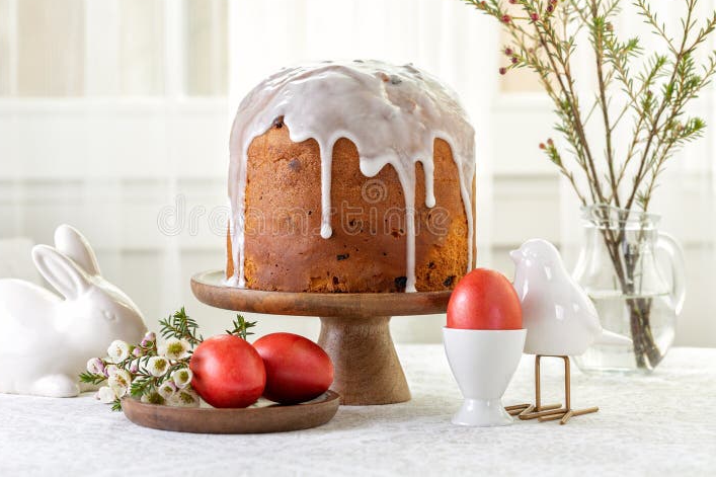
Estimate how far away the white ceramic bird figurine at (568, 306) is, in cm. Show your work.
Edge pixels: (510, 251), (588, 347)
Actual size ≈ 7.7 cm
Apparent size = √((588 - 510)² + (347 - 251)²) = 124 px
Focal length ≈ 2000 px
Depth = focal length · actual size / apparent size = 2000 · 7.7 / 124 = 124.2 cm
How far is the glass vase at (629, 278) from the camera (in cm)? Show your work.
Edge pixels: (628, 210), (628, 372)
Actual size ≈ 11.4 cm
Apparent size = 372 - 210 = 162 px
Depth = focal length · actual size / apparent size = 2000 · 11.4 / 162 = 140.7 cm
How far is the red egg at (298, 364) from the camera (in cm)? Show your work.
Edge pixels: (253, 342), (329, 388)
Actual size ≈ 5.5 cm
Apparent size = √((329 - 253)² + (388 - 342)²) = 89 px
Depth = focal length · actual size / apparent size = 2000 · 5.5 / 89 = 123.6 cm
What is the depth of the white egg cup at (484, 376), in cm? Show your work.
Edge pixels: (484, 330), (484, 426)
Actual size ≈ 5.9 cm
Apparent size = 426 - 330 = 96 px
Depth = focal length · actual size / apparent size = 2000 · 5.9 / 96 = 122.9 cm
